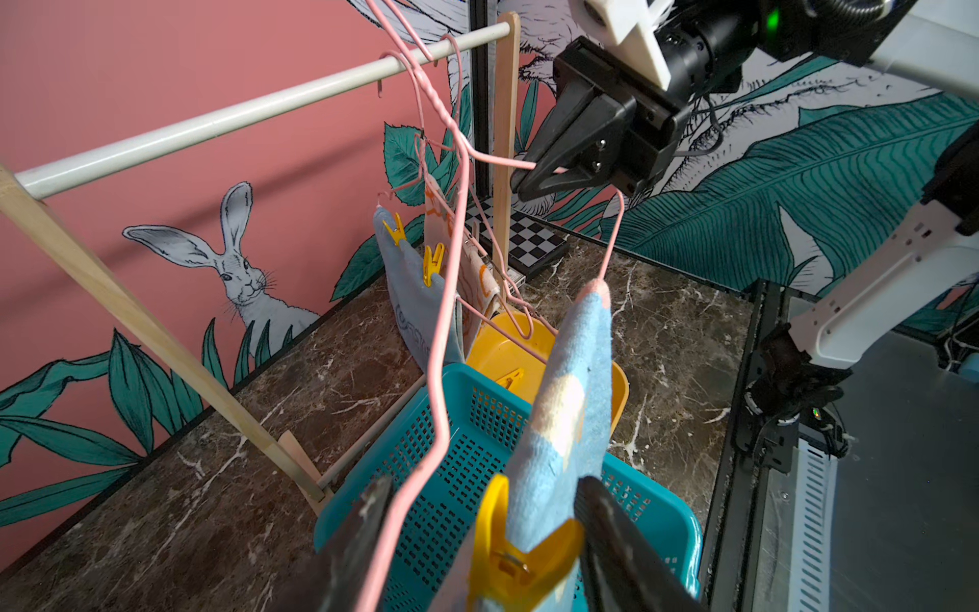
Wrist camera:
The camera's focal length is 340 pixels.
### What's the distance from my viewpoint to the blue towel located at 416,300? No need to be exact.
506 millimetres.

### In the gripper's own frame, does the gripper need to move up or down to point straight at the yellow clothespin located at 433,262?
Down.

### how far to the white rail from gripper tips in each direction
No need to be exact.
Left by 223 millimetres / up by 61 millimetres / forward by 139 millimetres.

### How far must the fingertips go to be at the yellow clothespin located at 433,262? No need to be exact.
367 millimetres.

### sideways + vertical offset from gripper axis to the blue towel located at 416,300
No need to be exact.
Left by 95 millimetres / down by 145 millimetres.

